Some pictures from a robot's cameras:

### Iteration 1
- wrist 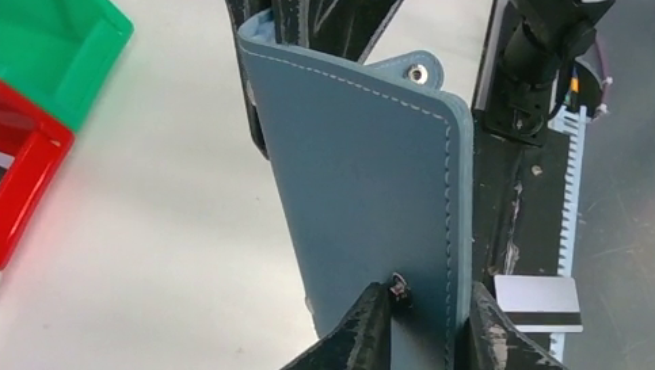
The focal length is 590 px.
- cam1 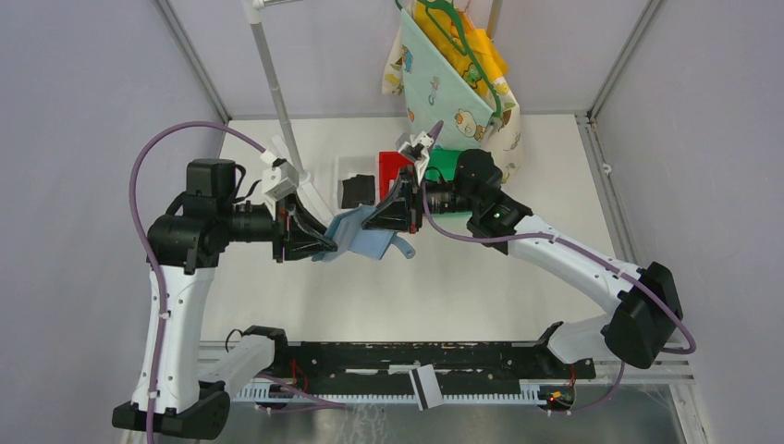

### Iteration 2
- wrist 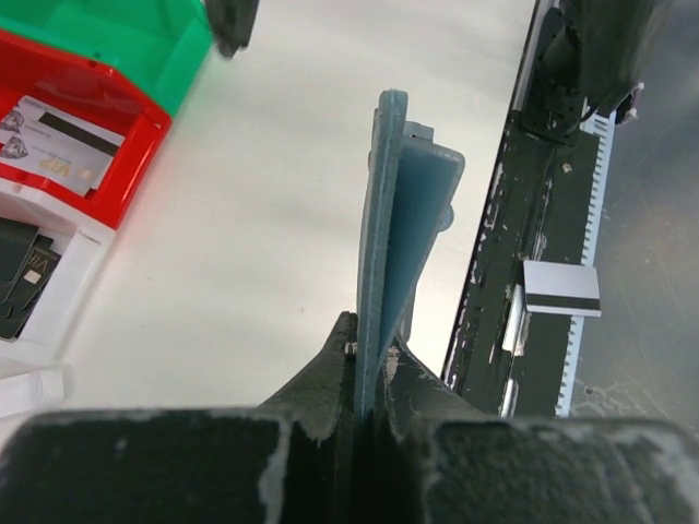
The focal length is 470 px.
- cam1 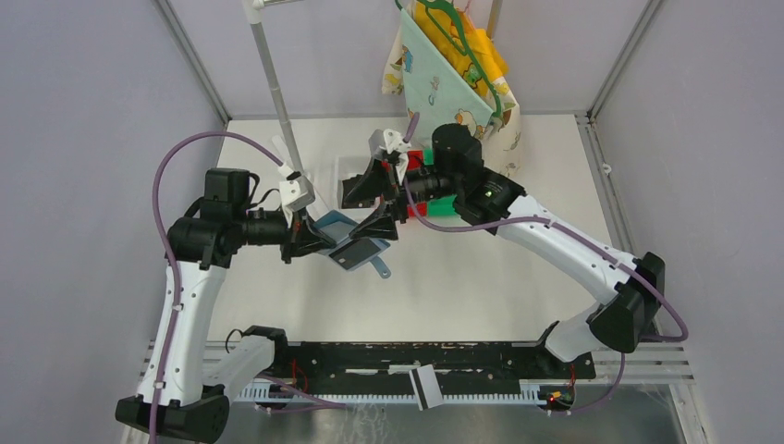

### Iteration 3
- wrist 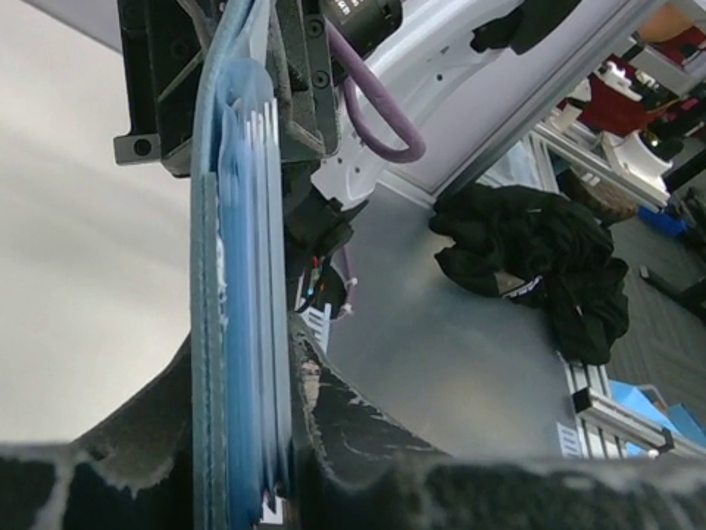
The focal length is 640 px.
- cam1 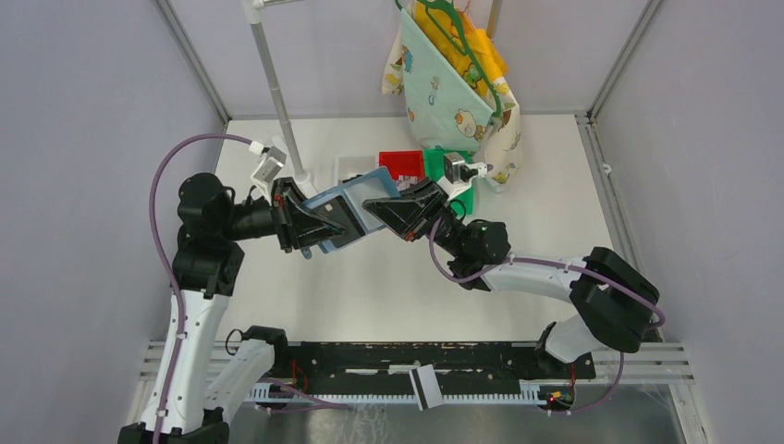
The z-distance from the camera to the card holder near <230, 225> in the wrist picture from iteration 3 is 97 mm.
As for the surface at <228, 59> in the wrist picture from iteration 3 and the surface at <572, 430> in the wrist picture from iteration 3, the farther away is the surface at <572, 430> in the wrist picture from iteration 3.
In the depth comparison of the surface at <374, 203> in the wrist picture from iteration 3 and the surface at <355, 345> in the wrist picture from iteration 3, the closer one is the surface at <355, 345> in the wrist picture from iteration 3.
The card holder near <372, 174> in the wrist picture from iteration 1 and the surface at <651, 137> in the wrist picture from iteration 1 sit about 626 mm from each other.
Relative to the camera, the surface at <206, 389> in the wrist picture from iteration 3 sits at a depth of 88 mm.
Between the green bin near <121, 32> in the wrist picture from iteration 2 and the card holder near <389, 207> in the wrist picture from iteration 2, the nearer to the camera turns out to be the card holder.
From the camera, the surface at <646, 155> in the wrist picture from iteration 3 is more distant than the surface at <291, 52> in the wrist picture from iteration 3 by 1293 mm.
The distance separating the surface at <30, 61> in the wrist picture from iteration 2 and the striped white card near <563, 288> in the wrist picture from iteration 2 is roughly 535 mm.
